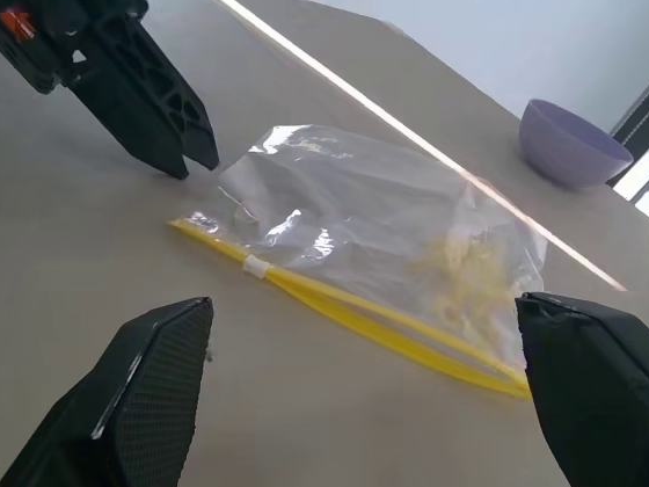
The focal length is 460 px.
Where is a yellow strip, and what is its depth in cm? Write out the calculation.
Location: (318, 295)
Opposite edges: (391, 348), (405, 316)
Apparent span = √((405 − 391)² + (348 − 316)²) = 35 px
Physical span ≈ 1.8 cm
Depth = focal length × physical span / apparent span = 460 × 1.8 / 35 = 23.7 cm
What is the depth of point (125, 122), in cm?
22.9
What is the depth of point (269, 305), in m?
0.218
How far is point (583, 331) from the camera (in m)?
0.074
